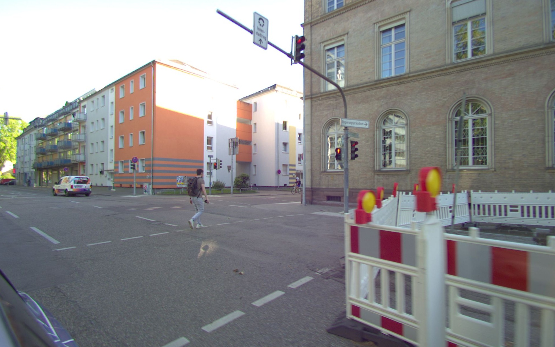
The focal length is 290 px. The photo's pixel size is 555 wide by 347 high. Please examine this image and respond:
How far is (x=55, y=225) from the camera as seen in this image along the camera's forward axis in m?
9.12

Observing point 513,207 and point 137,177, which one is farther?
point 137,177

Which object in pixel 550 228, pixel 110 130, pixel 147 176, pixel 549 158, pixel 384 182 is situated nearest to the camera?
pixel 550 228

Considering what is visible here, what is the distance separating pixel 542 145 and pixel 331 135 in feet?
27.5

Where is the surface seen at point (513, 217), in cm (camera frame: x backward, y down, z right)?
(-857, 128, 714)

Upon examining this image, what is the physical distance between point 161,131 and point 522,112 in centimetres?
2606

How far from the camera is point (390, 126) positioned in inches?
657

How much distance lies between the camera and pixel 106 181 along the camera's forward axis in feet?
114

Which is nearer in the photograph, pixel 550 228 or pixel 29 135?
pixel 550 228

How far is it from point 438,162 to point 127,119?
30.1m

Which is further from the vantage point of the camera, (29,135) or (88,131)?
(29,135)

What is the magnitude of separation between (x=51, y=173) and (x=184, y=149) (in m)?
42.8

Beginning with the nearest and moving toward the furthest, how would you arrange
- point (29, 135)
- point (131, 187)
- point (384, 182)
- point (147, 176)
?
1. point (384, 182)
2. point (147, 176)
3. point (131, 187)
4. point (29, 135)

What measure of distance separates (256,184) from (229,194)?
1042 cm

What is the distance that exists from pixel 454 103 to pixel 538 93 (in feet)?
8.23

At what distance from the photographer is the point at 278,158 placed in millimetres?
35941

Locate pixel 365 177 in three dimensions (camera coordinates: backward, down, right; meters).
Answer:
(-14.11, 0.25, 4.53)

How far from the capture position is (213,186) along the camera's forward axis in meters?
28.8

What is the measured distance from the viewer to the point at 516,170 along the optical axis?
10.4 meters

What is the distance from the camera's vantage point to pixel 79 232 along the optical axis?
779cm

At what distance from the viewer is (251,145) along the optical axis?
3898 centimetres

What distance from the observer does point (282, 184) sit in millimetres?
36360

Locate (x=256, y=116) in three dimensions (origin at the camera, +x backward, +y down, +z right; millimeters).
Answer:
(-38350, -7239, -2246)
